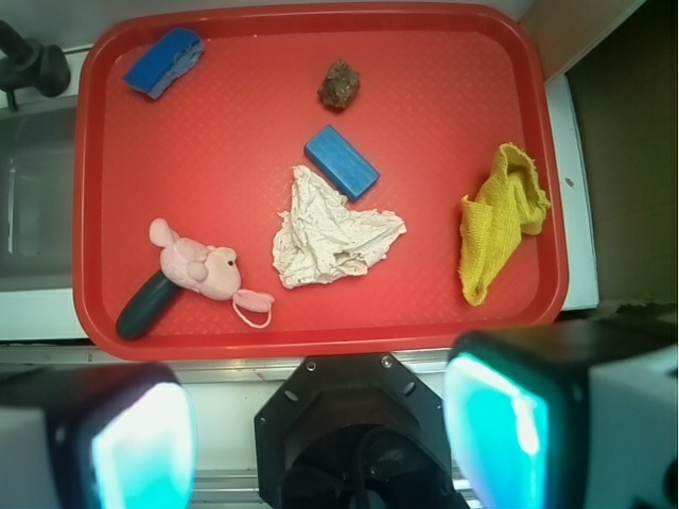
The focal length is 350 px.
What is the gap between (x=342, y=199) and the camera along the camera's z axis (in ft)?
0.945

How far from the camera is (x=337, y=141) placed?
28.7 cm

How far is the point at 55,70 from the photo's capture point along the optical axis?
0.289 metres

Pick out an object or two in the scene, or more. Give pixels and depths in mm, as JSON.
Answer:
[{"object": "yellow cloth", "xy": [501, 217], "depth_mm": 265}, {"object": "tray", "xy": [446, 95], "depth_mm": 307}]

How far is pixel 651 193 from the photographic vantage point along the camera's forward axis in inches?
9.75

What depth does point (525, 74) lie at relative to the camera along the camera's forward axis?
0.981 feet

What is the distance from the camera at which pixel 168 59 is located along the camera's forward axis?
29.2 centimetres

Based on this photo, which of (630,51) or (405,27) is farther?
(405,27)

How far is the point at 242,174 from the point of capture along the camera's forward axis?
0.976 feet

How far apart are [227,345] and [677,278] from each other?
13.47 inches

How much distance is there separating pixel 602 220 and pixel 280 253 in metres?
0.288

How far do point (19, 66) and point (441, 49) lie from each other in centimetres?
37.5

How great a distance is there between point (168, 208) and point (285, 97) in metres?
0.141

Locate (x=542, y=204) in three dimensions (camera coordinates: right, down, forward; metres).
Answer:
(0.174, -0.044, 0.268)

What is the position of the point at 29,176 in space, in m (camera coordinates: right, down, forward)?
(-0.273, -0.077, 0.303)

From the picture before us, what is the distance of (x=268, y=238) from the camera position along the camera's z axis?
293mm
